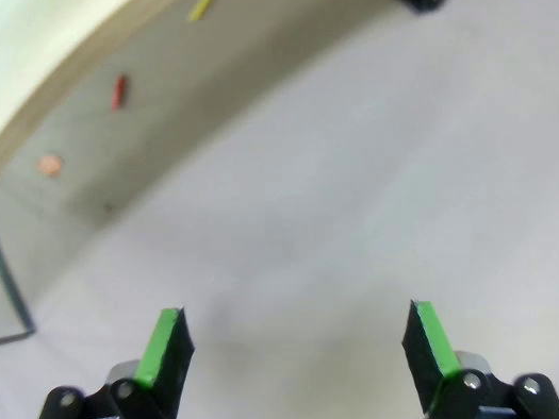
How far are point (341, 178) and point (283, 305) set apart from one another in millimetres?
91

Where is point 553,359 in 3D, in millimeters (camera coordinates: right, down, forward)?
(194, 108, 212)

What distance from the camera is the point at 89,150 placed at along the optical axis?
0.910 feet

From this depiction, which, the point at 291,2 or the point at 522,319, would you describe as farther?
the point at 291,2

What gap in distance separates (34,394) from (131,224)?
0.193 metres

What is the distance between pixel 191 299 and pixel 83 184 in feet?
0.409

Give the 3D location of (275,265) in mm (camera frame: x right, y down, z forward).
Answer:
(-3, 36, 248)

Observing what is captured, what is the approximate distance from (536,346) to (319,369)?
0.504 feet

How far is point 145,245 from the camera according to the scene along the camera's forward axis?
26.3 centimetres

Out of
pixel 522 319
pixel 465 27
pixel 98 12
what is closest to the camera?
pixel 98 12

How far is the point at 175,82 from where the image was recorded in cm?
27.0

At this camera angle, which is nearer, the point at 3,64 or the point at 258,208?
the point at 3,64

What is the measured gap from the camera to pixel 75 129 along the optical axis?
0.282 meters

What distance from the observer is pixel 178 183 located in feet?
0.862

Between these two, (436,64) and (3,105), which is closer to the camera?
(3,105)

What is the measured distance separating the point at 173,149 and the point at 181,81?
2.05 inches

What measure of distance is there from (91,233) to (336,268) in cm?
18.4

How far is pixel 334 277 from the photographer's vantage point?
0.793 feet

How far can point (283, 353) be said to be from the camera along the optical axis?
243 mm

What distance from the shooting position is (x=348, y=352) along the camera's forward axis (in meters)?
0.236

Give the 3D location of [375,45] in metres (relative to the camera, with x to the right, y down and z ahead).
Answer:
(0.066, -0.116, 0.250)

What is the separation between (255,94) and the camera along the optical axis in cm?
26.0

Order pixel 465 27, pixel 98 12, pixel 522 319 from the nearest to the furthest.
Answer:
1. pixel 98 12
2. pixel 522 319
3. pixel 465 27
